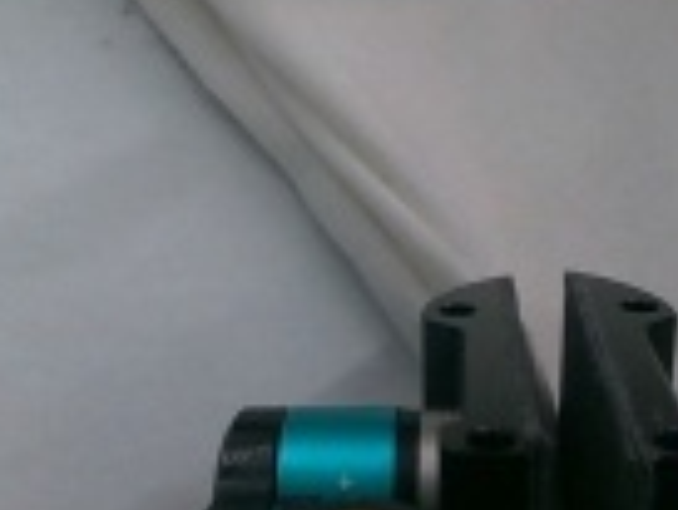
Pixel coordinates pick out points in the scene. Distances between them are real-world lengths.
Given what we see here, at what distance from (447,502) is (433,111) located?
0.185 ft

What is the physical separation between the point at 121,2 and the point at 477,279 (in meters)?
0.061

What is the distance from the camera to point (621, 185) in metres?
0.119

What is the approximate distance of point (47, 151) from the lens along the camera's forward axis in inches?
4.90

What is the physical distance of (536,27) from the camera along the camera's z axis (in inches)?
5.25

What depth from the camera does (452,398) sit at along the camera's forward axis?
0.088m

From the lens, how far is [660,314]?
0.089m

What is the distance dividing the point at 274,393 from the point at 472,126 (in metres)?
0.037

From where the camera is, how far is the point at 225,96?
0.130 m

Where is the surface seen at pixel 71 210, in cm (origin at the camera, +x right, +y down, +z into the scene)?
(-2.8, -0.4, 12.1)

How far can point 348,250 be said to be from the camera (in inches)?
4.49

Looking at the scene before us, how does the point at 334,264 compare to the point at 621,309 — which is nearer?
the point at 621,309

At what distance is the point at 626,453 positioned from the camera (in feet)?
0.246

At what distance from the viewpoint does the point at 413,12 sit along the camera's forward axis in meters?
0.131

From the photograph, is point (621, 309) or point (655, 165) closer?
point (621, 309)

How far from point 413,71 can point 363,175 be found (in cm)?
1.9

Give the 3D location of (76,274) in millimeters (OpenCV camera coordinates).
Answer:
(-27, 2, 117)

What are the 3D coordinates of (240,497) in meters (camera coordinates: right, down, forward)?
(-0.007, 0.019, 0.082)

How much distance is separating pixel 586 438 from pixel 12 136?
7.4cm

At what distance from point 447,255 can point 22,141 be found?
5.1 centimetres
